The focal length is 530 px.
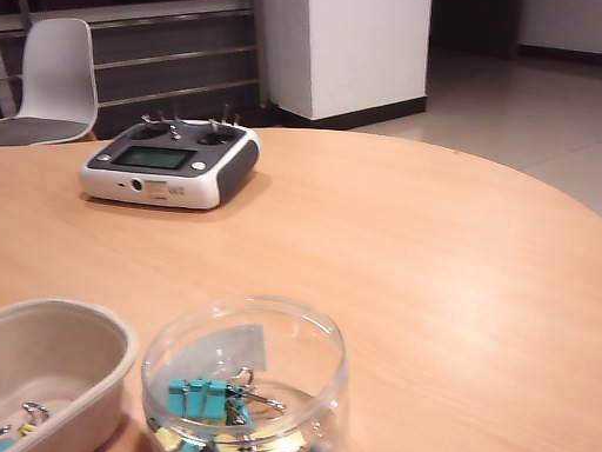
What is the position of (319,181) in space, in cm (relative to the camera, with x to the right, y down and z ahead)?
(2.1, -5.2, 62.9)

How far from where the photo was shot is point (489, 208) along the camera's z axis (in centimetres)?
54.1

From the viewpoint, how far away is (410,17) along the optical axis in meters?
3.477

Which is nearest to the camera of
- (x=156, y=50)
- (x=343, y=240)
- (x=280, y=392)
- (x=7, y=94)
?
(x=280, y=392)

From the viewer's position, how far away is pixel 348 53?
131.58 inches

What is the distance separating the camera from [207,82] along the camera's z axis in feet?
11.516

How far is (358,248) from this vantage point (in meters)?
0.476

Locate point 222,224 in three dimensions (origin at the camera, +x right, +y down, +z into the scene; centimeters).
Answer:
(-7.8, -0.2, 53.4)

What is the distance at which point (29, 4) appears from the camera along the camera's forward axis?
9.467ft

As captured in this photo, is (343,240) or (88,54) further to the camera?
(88,54)

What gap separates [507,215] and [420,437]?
0.306m

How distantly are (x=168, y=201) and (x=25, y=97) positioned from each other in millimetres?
1983

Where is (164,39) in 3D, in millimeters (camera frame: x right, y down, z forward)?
(-823, -1119, 3283)

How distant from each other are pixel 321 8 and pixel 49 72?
1.629 m

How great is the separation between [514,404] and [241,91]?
3.528m

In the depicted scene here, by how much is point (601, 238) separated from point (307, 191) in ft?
0.967

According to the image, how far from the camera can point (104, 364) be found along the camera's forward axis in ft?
1.030

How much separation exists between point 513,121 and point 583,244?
10.923ft

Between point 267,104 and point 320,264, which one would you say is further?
point 267,104

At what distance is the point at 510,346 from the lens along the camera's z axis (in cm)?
34.7

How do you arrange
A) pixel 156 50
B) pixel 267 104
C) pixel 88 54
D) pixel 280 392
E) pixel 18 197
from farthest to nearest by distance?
pixel 267 104
pixel 156 50
pixel 88 54
pixel 18 197
pixel 280 392

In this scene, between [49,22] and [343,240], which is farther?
[49,22]

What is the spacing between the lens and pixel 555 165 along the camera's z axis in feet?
9.135
